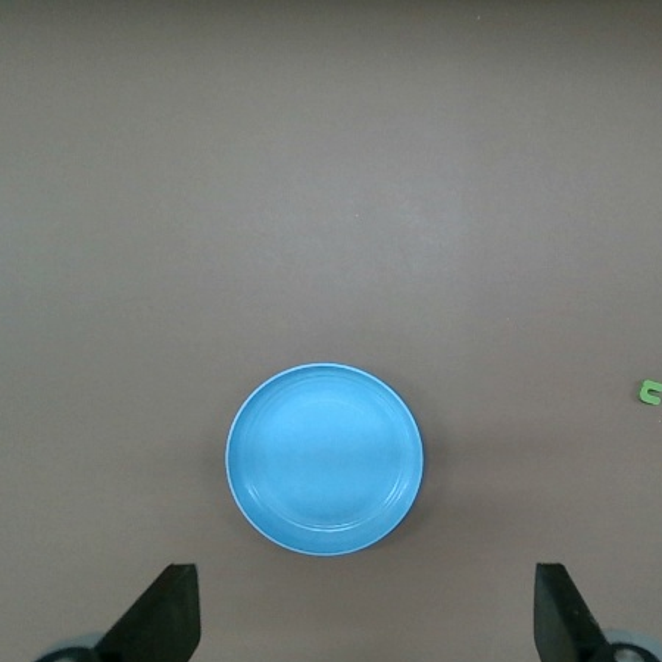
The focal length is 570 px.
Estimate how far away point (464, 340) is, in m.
0.592
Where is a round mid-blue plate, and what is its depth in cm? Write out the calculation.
Position in the image: (322, 442)
Endpoints: (225, 459), (422, 459)
Apparent span = 422 - 225 = 197 px
Real span ~ 19.7 cm
Depth = focal length * real span / apparent span = 570 * 19.7 / 197 = 57.0 cm
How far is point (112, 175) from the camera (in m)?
0.566
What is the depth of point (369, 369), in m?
0.591
